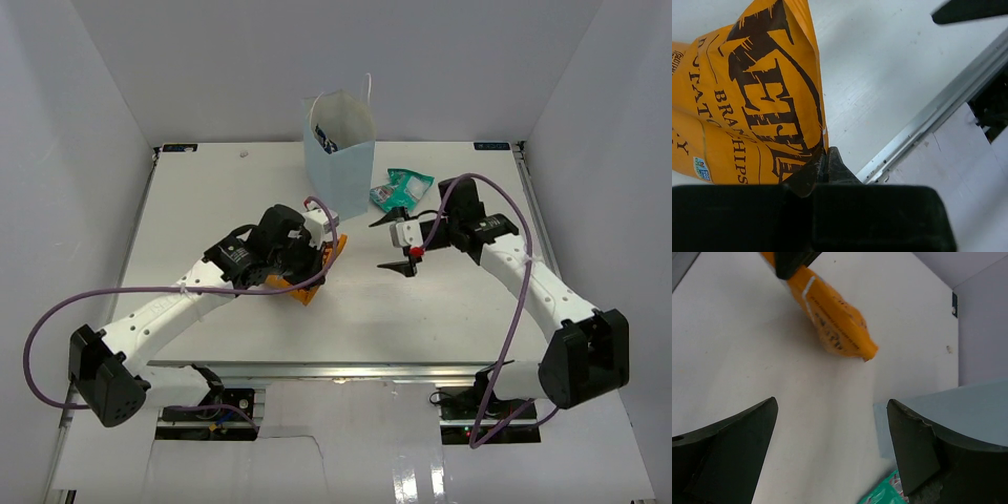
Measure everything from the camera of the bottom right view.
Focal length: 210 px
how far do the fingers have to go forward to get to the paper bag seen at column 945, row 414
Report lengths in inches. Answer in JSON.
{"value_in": 2.8}
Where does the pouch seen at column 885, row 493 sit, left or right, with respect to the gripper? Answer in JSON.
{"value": "right"}
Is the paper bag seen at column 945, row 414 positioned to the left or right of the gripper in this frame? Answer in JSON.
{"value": "right"}
